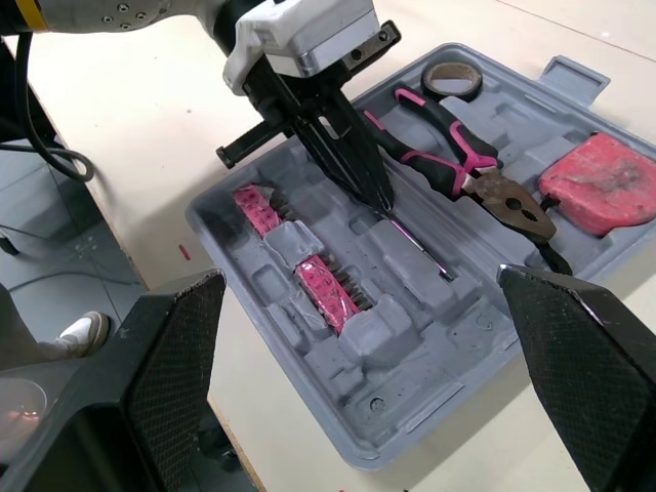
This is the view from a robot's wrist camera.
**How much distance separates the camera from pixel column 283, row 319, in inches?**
approx. 9 inches

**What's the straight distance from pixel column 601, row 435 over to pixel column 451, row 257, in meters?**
approx. 0.16 meters

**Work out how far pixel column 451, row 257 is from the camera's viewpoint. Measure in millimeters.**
approx. 223 millimeters

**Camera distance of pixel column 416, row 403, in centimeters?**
approx. 19 centimeters

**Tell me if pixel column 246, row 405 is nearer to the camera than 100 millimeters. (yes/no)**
no

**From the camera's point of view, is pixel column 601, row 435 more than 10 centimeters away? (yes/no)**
no

